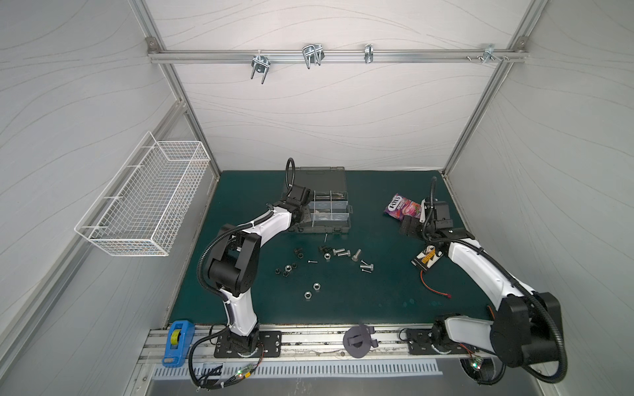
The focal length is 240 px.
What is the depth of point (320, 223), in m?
1.052
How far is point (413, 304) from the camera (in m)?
0.834
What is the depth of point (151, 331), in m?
0.780
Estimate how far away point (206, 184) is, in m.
1.215
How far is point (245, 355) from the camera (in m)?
0.711
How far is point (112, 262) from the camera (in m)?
0.642
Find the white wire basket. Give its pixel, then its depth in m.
(144, 208), 0.703 m
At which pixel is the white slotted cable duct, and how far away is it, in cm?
(168, 372), 70.6 cm
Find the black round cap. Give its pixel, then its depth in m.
(357, 341), 0.739 m
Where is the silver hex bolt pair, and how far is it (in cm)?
(364, 266), 91.8 cm
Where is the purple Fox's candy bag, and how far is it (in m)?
(400, 207), 1.068 m
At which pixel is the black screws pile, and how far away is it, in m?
(324, 248), 0.956 m
